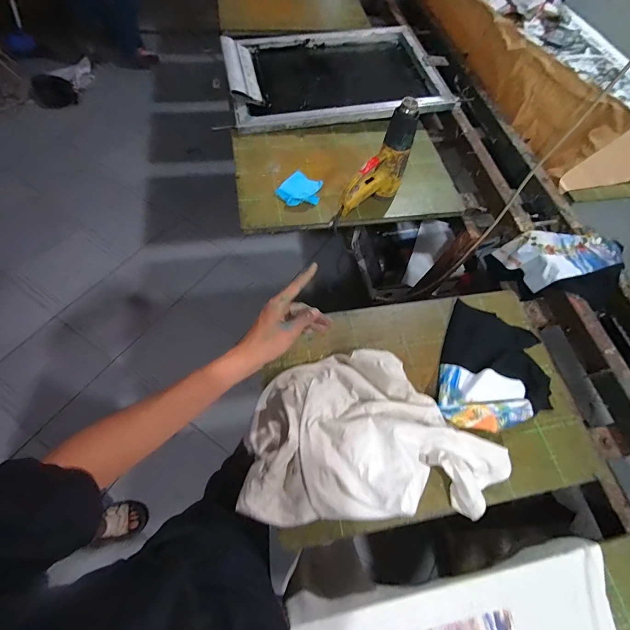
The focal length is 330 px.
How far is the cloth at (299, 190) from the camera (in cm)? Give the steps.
Opposite edges: (276, 188), (320, 188)
Real size ≈ 11.4 cm
Size in pixels = 320 − 276 = 44 px
Depth = focal length × real size ÷ size in pixels = 330 × 11.4 ÷ 44 = 85.5 cm
